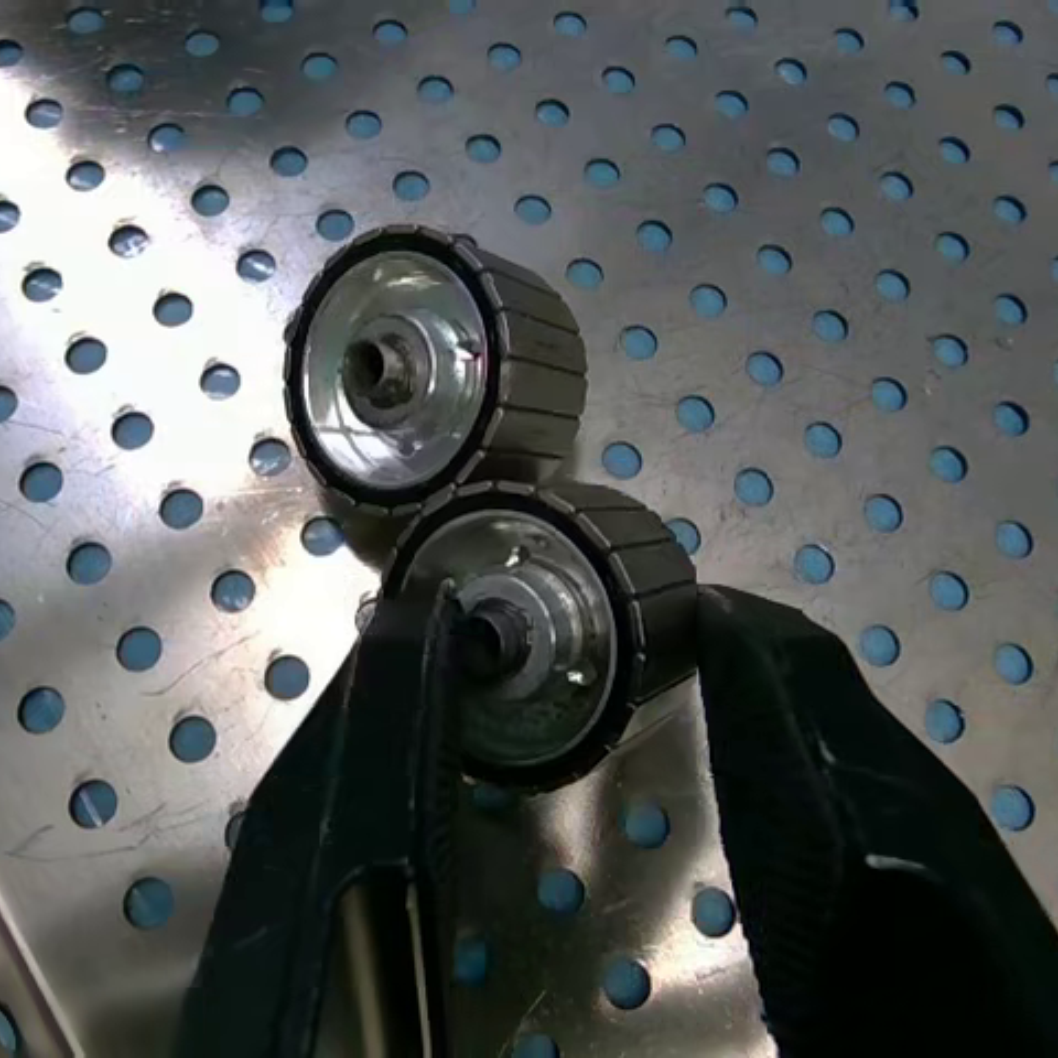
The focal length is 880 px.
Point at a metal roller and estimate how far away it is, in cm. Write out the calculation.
Location: (433, 364)
Edge pixels: (287, 398), (575, 324)
Apparent span = √((575 − 287)² + (398 − 324)²) = 297 px
Physical span ≈ 4.3 cm
Distance from the camera = focal length × physical span / apparent span = 880 × 4.3 / 297 = 12.7 cm
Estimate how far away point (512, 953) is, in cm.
12.0
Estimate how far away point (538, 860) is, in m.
0.123
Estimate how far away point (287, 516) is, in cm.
13.7
